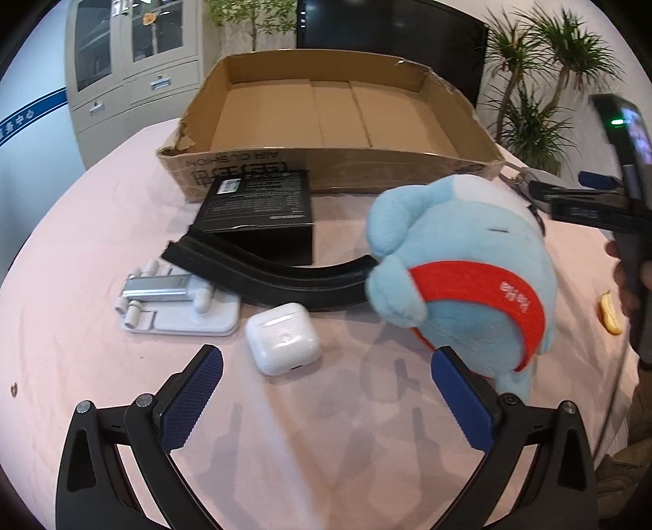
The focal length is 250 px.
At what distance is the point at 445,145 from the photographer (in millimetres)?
365

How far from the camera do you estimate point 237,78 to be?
1.250 feet

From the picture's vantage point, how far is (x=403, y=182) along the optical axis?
25.6cm

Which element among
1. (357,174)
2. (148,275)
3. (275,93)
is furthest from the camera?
(275,93)

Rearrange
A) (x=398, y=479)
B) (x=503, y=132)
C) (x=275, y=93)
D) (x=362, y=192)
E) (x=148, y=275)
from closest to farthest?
(x=398, y=479) < (x=148, y=275) < (x=362, y=192) < (x=275, y=93) < (x=503, y=132)

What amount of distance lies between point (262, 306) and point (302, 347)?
0.052 metres

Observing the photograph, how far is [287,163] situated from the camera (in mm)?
224

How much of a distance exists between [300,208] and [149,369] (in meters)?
0.166

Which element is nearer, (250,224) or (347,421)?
(347,421)

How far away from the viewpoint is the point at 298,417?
5.08 inches

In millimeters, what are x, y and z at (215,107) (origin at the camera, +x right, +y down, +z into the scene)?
(-187, -275, 331)

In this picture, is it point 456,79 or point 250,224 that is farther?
point 456,79

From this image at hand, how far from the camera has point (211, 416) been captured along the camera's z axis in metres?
0.121

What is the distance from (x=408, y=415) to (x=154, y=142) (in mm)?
765

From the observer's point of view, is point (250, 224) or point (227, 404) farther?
point (250, 224)

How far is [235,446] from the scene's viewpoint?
0.111 metres

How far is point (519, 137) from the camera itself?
37.99 inches

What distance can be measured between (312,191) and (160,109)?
1079 millimetres

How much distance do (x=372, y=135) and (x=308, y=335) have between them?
321 millimetres

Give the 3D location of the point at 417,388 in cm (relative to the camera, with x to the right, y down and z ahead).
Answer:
(6.2, 8.1, 14.9)

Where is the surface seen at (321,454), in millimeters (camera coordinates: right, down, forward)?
(-2, 106, 116)

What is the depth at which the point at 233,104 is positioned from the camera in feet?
1.217

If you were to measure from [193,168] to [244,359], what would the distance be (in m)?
0.191
